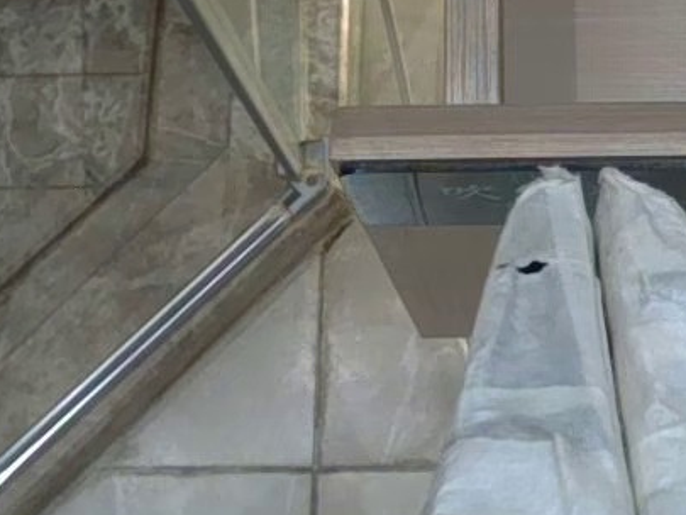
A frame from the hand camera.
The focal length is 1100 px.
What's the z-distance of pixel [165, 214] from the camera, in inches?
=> About 29.0 in.
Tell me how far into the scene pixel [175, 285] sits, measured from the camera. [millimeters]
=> About 714 mm.
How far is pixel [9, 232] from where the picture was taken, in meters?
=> About 0.750 m.
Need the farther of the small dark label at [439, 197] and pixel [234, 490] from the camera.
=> Pixel [234, 490].
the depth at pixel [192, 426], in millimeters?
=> About 720 mm.
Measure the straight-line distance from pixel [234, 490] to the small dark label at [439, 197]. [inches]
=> About 18.2 in.
